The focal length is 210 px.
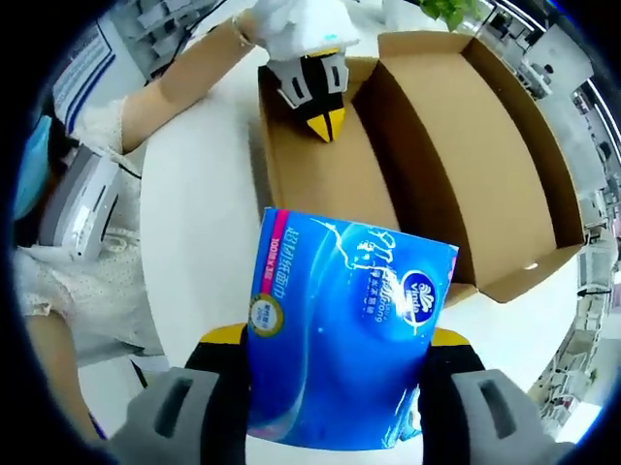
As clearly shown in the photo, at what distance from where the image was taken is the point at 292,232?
7.8 cm

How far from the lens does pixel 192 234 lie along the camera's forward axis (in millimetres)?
218

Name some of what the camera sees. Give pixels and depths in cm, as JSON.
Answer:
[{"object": "white table", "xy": [199, 242], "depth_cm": 21.7}, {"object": "blue tissue pack", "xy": [340, 329], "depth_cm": 7.0}]

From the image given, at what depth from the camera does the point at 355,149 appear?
0.253m

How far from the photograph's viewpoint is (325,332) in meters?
0.070

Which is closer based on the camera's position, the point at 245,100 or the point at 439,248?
the point at 439,248

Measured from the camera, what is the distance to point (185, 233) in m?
0.217

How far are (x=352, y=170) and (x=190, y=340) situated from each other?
1.009 feet

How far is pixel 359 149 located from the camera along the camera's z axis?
0.831 feet

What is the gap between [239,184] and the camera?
233 mm

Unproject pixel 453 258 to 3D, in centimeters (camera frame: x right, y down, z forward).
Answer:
(5.1, 0.9, 7.2)

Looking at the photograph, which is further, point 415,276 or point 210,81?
point 210,81

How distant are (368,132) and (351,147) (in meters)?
0.039

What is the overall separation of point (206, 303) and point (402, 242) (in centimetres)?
23.4

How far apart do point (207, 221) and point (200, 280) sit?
7.4 cm

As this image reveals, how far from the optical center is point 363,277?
73 millimetres

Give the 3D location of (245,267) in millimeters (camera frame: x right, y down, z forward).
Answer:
(-94, 36, 219)

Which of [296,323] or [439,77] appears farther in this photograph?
[439,77]
